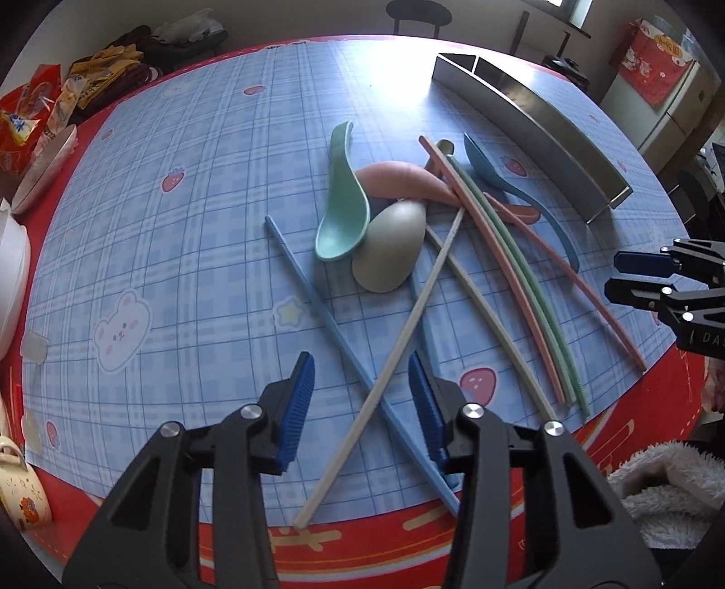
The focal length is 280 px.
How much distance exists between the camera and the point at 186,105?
0.833 feet

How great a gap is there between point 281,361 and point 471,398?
112 mm

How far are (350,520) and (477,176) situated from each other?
0.883ft

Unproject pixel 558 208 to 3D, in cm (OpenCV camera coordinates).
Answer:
(18.8, -8.0, 21.1)

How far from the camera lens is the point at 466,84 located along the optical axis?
0.249 meters

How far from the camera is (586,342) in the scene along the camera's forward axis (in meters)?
0.162

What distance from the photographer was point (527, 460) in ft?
0.202

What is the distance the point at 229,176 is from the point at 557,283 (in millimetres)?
279

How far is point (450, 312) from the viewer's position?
0.547ft

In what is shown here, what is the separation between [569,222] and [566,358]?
136 mm

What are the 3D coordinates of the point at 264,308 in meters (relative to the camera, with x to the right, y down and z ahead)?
(-0.059, 0.010, 0.161)

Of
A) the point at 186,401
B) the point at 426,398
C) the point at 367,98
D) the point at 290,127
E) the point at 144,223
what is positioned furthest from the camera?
the point at 367,98

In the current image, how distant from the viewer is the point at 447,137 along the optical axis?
0.234m

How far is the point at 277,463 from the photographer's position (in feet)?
0.209

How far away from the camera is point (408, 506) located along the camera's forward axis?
121mm

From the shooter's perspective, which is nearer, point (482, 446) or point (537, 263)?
point (482, 446)

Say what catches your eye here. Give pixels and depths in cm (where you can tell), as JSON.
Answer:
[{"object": "pink spoon", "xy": [403, 181], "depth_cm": 18.6}, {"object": "mug", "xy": [20, 490]}, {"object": "teal spoon", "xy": [342, 213], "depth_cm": 17.4}, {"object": "blue spoon", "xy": [489, 168], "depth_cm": 19.0}, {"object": "grey spoon", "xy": [392, 254], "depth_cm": 16.5}, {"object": "fleece sleeve", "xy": [666, 490]}]

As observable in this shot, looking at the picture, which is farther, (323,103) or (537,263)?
(323,103)
